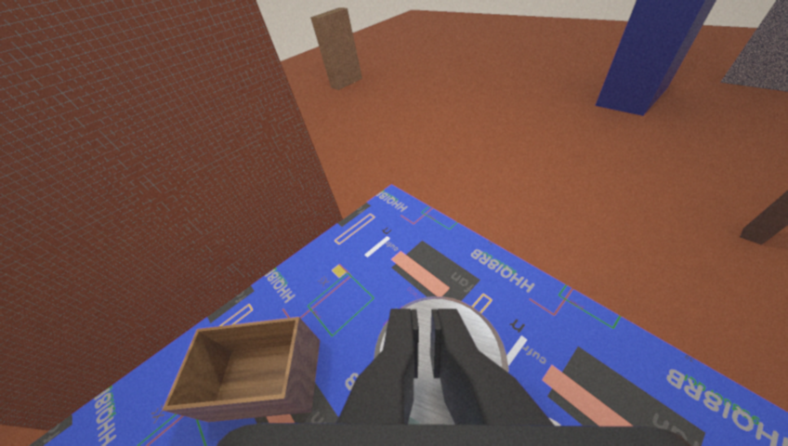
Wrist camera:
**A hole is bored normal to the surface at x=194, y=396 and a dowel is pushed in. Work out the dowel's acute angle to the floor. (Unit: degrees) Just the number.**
0

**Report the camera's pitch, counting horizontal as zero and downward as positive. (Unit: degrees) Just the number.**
47

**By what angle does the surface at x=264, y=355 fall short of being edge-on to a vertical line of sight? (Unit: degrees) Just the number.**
90

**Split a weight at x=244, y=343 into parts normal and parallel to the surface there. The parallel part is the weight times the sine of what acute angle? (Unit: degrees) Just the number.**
90

